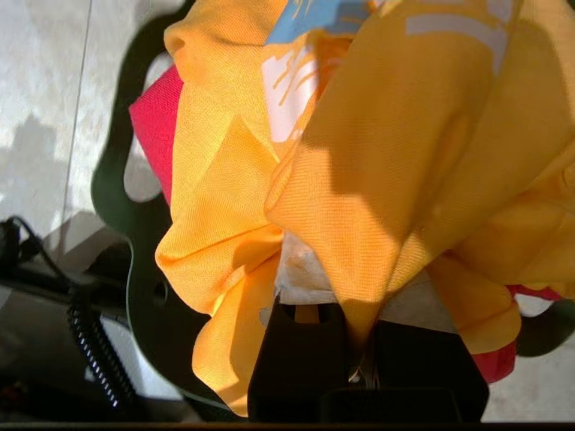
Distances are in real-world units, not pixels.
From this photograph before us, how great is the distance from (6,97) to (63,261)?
0.929 ft

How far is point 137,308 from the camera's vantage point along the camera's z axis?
31.3 centimetres

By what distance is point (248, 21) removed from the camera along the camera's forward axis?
10.9 cm

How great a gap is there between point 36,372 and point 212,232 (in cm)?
41.0

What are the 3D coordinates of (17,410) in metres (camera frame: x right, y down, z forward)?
(-0.284, 0.205, 0.421)

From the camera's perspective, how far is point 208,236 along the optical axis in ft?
0.400

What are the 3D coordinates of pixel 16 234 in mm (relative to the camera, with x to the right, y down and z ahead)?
(-307, 22, 454)

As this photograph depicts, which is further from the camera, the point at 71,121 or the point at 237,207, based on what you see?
the point at 71,121

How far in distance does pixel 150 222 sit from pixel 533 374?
0.562 meters

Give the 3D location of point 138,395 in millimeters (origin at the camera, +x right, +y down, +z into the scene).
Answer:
(-147, 178, 389)

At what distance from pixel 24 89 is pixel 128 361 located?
511 mm

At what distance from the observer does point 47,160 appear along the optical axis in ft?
2.146

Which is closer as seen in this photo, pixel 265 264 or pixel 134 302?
pixel 265 264

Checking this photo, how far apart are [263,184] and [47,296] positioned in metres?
0.383

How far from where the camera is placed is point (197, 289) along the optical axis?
0.431 ft

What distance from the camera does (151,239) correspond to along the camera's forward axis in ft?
1.003

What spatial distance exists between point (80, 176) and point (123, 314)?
35.3 centimetres

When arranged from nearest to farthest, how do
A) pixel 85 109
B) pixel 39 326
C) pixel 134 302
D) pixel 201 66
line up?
pixel 201 66 → pixel 134 302 → pixel 39 326 → pixel 85 109

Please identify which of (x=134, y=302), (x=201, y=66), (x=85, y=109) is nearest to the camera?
(x=201, y=66)

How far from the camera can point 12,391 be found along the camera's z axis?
42.2cm

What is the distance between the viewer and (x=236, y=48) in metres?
0.104

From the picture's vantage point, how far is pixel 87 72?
2.040 feet

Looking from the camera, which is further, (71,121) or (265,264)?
(71,121)
